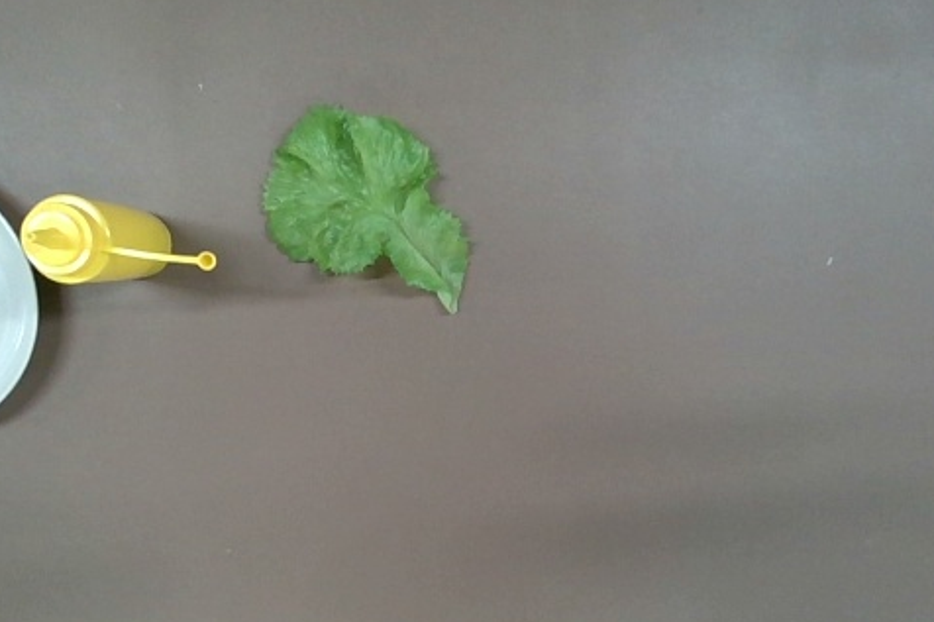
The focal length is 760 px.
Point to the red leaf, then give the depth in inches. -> There isn't a red leaf in this view.
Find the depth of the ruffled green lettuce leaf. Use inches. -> About 21.0 inches from the camera.
